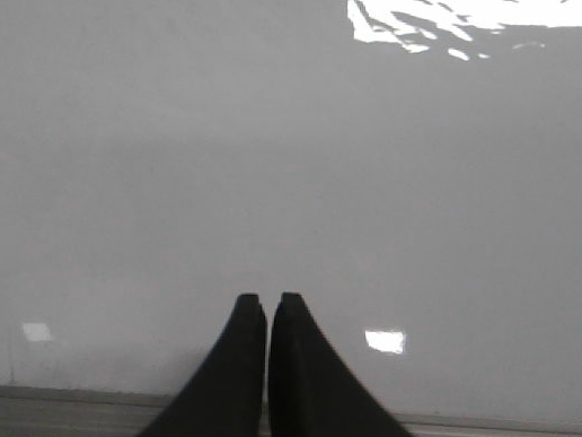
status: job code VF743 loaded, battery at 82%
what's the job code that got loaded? it's VF743
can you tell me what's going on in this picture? a plain, pale grey glossy surface fills most of the view, with bright light reflecting off it at the top right and a couple of smaller bright patches lower down. a strip runs along its bottom edge, and two dark gripper fingers poke up from the bottom with nothing visible between them.
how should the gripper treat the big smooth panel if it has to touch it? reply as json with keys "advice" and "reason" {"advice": "touch it lightly and don't drag the fingertips across it", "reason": "the surface looks smooth and glossy, so it could get scratched"}
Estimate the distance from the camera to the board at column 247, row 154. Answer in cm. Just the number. 15.7
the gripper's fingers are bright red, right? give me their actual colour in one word black
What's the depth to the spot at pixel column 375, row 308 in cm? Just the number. 15.2
